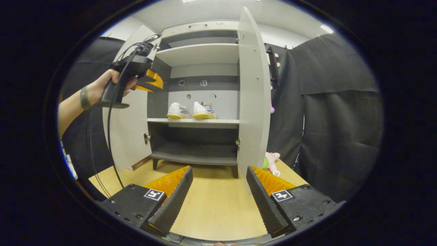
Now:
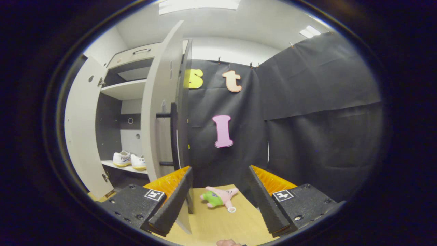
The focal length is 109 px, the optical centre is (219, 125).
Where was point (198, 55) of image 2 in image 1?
hidden
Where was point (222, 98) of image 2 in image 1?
hidden
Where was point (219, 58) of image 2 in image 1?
hidden
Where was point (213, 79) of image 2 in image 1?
hidden
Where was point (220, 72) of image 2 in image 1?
hidden
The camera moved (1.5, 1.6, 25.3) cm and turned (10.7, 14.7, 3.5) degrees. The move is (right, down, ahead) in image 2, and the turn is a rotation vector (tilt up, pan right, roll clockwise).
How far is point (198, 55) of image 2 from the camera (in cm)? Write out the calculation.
Same point in image 1: hidden, so can't triangulate
Estimated depth ≈ 76.7 cm
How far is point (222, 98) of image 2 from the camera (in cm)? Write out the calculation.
Same point in image 1: hidden, so can't triangulate
Estimated depth ≈ 77.0 cm
